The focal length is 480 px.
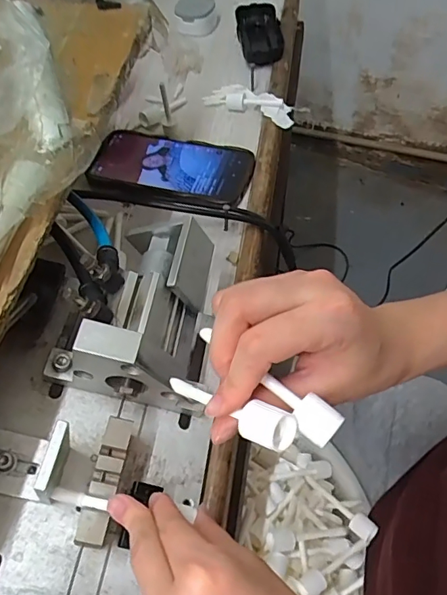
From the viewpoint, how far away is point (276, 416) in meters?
0.212

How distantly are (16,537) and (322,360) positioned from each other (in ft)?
0.672

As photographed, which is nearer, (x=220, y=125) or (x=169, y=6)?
(x=220, y=125)

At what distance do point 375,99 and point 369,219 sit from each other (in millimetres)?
350

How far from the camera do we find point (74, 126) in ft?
1.078

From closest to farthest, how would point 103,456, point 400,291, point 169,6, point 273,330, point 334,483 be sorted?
point 273,330 → point 103,456 → point 334,483 → point 169,6 → point 400,291

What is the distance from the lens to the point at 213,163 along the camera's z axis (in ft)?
1.634

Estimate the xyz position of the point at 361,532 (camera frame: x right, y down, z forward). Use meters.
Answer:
(0.128, 0.219, 0.442)

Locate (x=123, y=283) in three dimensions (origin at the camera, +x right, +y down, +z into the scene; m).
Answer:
(-0.065, -0.009, 0.312)

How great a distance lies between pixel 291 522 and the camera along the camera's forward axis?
450 mm

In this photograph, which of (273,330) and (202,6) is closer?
(273,330)

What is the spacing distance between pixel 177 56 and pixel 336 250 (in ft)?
2.919

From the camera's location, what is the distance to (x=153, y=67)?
0.609 m

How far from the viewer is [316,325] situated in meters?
0.213

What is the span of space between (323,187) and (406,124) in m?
0.303

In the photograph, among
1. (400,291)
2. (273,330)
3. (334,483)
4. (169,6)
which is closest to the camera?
(273,330)

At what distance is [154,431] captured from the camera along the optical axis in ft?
1.070

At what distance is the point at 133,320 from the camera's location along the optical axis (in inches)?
11.55

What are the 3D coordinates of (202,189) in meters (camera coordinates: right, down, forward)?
(-0.021, -0.109, 0.480)

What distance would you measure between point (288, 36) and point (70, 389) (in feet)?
1.840

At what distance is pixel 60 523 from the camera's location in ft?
0.937

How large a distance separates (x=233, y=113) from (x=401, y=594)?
1.609ft
